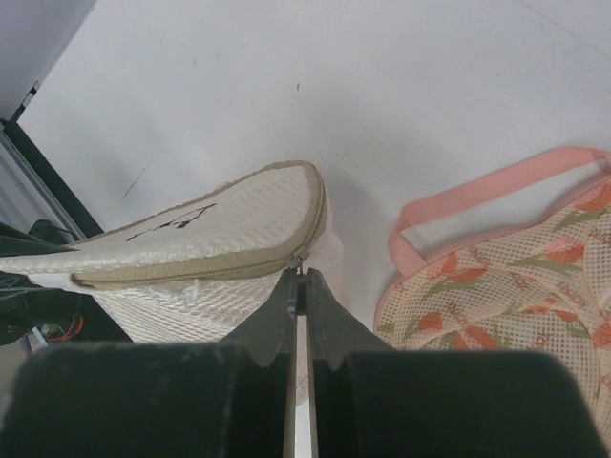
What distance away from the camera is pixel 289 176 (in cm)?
20.3

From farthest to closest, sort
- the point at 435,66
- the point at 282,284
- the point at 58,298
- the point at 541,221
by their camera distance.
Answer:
the point at 58,298, the point at 435,66, the point at 541,221, the point at 282,284

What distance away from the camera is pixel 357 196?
347 mm

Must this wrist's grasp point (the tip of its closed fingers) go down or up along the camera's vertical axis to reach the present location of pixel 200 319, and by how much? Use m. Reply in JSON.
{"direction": "down", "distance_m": 0.022}

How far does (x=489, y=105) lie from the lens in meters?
0.316

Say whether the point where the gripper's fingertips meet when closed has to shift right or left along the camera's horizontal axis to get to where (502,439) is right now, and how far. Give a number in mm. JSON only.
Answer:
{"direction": "right", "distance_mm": 17}

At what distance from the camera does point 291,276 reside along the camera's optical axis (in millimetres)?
131

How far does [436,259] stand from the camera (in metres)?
0.305

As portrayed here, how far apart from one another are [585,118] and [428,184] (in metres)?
0.130

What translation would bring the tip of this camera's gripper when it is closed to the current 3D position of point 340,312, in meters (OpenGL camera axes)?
(0.010, -0.003, 0.052)

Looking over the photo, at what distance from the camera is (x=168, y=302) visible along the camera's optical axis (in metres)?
0.162

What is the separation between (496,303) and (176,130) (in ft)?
1.179

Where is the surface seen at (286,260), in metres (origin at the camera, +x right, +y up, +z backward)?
(-0.008, -0.010, -0.146)

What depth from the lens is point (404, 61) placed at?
1.116 ft

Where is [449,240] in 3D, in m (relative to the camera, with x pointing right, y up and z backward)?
(0.123, -0.006, -0.321)

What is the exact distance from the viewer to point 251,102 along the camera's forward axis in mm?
386

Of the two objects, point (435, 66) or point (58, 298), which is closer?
point (435, 66)

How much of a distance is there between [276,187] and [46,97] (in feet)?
1.497

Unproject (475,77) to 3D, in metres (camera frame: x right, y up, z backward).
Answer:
(0.147, 0.136, -0.321)

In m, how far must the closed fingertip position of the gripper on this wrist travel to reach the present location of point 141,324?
0.094

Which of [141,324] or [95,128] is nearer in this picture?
[141,324]

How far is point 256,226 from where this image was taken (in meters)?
0.159

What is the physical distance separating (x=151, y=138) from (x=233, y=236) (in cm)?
33.2

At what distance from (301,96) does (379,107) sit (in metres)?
0.079

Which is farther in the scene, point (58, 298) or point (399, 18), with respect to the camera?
point (58, 298)

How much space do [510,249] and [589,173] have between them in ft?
0.293

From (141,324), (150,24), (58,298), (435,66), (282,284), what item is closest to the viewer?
(282,284)
